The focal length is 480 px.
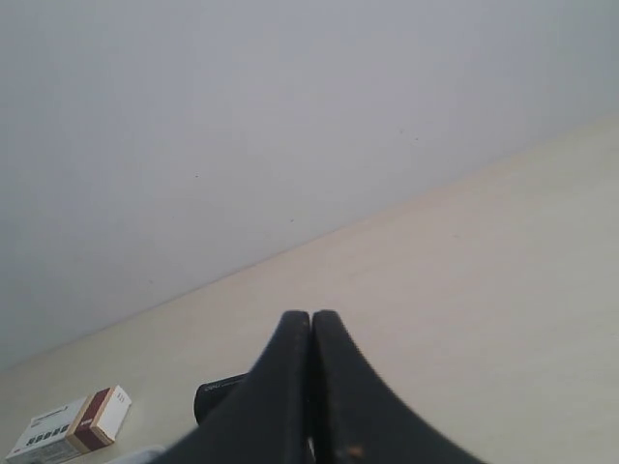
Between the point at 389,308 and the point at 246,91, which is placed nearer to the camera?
the point at 389,308

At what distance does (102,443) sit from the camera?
1.667ft

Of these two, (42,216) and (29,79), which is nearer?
(29,79)

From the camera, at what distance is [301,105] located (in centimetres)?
62.8

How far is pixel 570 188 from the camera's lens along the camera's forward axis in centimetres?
54.2

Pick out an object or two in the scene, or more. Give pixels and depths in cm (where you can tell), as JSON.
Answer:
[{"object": "scanner", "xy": [221, 394]}, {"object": "box", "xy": [73, 423], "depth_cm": 51.5}]

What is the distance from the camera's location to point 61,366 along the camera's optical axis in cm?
73.7

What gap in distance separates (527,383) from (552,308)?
8.0 centimetres

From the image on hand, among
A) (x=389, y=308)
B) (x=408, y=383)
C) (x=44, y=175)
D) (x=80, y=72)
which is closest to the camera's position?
(x=408, y=383)

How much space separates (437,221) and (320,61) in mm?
251

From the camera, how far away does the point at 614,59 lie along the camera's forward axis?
608 mm

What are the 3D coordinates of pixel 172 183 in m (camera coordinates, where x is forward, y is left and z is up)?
(0.676, 0.192, 0.042)

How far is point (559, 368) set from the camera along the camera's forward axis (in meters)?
0.349

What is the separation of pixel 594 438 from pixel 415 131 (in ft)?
1.419

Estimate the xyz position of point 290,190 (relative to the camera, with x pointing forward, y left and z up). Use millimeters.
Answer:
(684, 25, 32)

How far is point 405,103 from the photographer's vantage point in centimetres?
62.9

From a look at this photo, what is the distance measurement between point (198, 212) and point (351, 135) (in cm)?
24.8

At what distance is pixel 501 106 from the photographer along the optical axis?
2.077 feet
